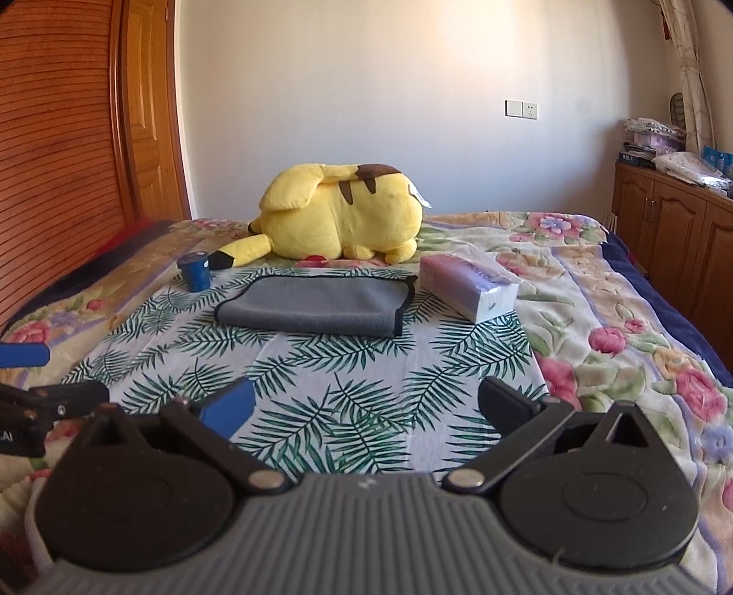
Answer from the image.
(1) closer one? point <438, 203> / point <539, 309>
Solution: Point <539, 309>
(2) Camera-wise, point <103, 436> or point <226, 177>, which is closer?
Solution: Point <103, 436>
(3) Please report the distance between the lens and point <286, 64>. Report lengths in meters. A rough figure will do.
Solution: 1.4 m
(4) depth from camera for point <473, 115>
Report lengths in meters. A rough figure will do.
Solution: 1.4 m
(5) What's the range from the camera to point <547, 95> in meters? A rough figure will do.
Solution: 1.3 m
